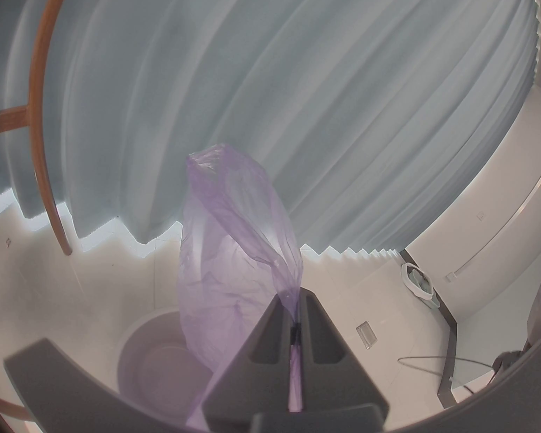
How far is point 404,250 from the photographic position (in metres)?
1.646

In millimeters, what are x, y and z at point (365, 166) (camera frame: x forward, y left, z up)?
(561, -331, 171)

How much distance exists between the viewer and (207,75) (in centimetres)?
24.9

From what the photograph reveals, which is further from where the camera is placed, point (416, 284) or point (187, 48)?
point (416, 284)

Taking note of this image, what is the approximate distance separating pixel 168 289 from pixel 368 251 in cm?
126.0

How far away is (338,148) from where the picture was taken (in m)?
0.447

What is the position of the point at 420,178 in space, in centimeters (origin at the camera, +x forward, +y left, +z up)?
(70.5, -74.6, 17.6)

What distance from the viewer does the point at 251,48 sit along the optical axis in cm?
26.1

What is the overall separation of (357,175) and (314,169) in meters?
0.202

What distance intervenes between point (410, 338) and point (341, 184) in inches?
42.21

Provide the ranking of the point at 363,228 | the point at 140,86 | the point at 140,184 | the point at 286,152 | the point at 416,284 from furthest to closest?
the point at 416,284
the point at 363,228
the point at 286,152
the point at 140,184
the point at 140,86

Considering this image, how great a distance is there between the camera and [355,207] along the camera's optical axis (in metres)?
0.744

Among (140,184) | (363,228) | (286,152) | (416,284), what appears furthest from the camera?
(416,284)

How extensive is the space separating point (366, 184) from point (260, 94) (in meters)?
0.524

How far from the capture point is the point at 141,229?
436mm

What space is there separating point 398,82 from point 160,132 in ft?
1.838

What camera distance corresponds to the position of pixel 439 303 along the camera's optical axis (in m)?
1.259

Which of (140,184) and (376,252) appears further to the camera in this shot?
(376,252)

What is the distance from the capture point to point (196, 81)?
0.241 m

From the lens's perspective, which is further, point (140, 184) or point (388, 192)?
point (388, 192)

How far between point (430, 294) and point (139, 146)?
204.8 cm

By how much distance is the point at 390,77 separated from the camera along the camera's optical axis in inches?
12.43

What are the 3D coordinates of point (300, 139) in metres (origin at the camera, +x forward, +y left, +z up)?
(0.474, -0.081, 0.217)
